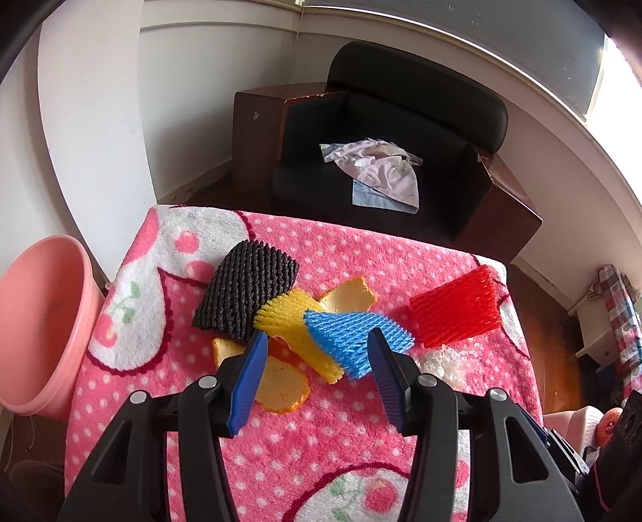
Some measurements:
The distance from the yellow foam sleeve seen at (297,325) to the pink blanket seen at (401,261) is one hundred sixty-nine millimetres.
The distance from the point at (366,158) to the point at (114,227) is eight hundred two millimetres.
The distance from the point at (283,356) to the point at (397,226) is five hundred eight millimetres.
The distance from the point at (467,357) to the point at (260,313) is two hundred twenty-four millimetres.
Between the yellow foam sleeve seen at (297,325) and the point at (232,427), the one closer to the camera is the point at (232,427).
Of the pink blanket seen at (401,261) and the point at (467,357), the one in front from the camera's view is the point at (467,357).
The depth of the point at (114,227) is five hundred thirty-seven millimetres.
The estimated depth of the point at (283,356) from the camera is one hundred ninety-eight millimetres.
